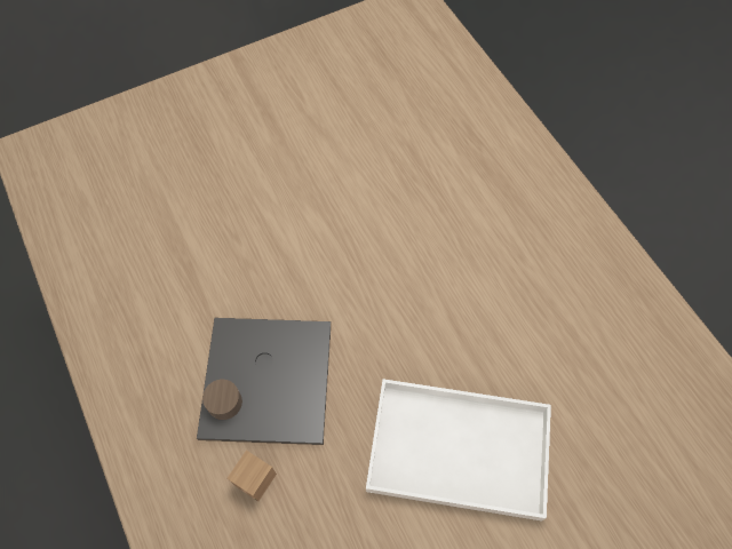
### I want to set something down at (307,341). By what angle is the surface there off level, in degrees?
0

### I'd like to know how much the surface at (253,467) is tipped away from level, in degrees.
0

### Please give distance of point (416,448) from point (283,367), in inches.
8

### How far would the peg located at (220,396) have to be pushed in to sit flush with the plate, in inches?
1

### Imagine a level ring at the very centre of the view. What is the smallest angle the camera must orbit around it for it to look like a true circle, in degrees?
26

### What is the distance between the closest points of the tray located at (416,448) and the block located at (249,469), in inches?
4

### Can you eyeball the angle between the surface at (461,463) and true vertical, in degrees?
90

